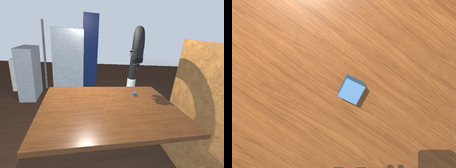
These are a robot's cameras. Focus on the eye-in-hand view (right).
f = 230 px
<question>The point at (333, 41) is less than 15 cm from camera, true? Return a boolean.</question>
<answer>false</answer>
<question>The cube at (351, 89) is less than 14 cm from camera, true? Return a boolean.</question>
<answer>false</answer>
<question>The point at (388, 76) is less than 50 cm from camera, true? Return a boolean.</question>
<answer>true</answer>
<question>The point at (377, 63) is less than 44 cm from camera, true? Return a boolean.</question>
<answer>true</answer>
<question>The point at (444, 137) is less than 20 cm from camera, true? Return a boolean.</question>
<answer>false</answer>
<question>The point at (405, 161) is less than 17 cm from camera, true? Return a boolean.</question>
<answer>false</answer>
